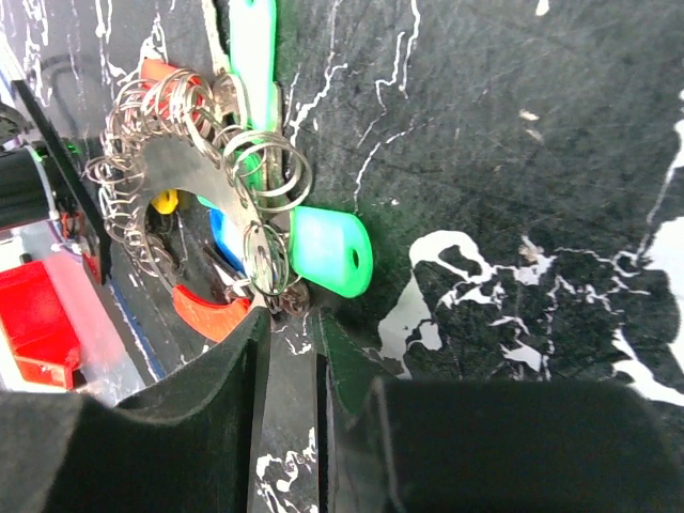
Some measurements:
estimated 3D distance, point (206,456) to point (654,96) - 8.6 centimetres.
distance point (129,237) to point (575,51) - 24.9 centimetres.
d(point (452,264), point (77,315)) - 58.0 centimetres.
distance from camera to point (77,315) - 56.0 centimetres.
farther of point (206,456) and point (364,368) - Point (364,368).
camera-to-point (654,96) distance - 7.3 centimetres.
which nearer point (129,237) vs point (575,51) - Point (575,51).
